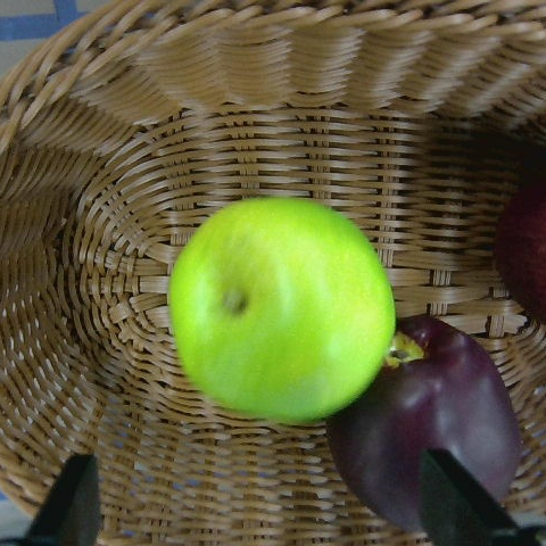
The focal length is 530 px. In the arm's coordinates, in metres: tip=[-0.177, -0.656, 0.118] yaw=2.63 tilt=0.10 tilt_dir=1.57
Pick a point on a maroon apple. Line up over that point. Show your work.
Maroon apple: pixel (437, 395)
Where the gripper would land: (244, 411)
Offset right in the picture ≈ 0.075 m
Offset up in the picture ≈ 0.002 m
Picture right, in the arm's axes = (cos(yaw), sin(yaw)) = (cos(2.63), sin(2.63)) = (-0.872, 0.490)
Picture up, in the arm's axes = (-sin(yaw), cos(yaw)) = (-0.490, -0.872)
Move = offset right × picture right + offset up × picture up = 0.075 × (-0.872, 0.490) + 0.002 × (-0.490, -0.872) = (-0.066, 0.035) m
New position = tip + move = (-0.177, -0.656) + (-0.066, 0.035) = (-0.243, -0.621) m
Distance to move = √((-0.066)² + 0.035²) = 0.075 m
Already lined up (within 0.02 m)? 0.075 ≥ 0.02, so no
